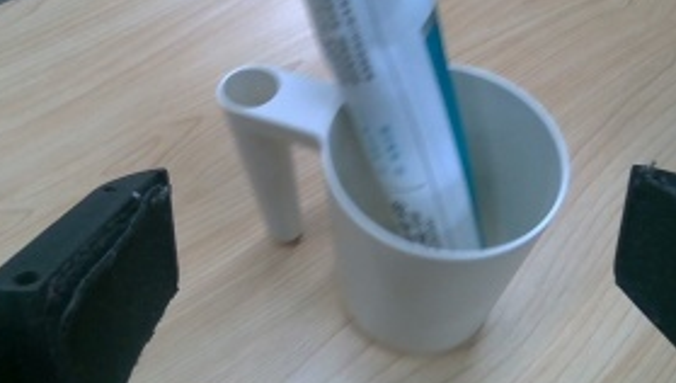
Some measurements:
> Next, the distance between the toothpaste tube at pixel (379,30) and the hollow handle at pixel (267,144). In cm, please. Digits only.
7.0
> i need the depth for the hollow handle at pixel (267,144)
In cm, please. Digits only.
19.6
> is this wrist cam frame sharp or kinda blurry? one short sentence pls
It's fairly soft and blurry, so the small print is hard to read.
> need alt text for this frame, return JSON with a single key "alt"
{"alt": "A pale cup with a side handle holding a white and teal tube, on a light wood-grain surface between two black gripper fingers"}
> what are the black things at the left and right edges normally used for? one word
gripping
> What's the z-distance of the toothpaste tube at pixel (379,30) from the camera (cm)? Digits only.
14.4
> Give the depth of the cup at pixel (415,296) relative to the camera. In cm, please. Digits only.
17.1
